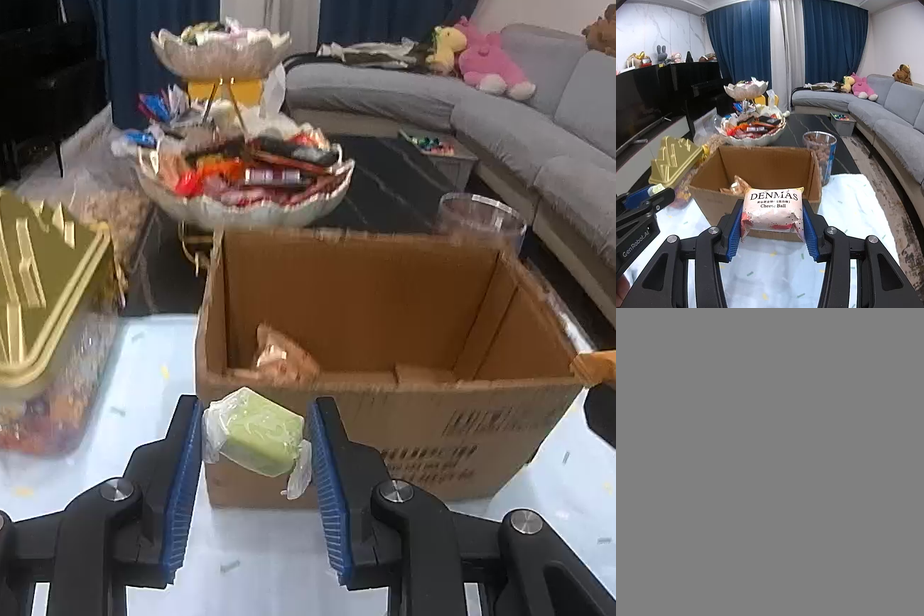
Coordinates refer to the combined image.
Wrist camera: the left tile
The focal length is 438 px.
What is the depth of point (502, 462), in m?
0.254
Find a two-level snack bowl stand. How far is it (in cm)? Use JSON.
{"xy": [244, 176], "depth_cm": 50.3}
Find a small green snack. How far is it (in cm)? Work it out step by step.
Position in the image: (259, 433)
Endpoints: (204, 420), (301, 443)
Size in pixels = sqrt((301 - 204)^2 + (443 - 420)^2) = 100 px
Actual size: about 2.7 cm
Distance = focal length * actual size / size in pixels = 438 * 2.7 / 100 = 11.8 cm
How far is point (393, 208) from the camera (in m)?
0.711
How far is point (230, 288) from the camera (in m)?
0.346
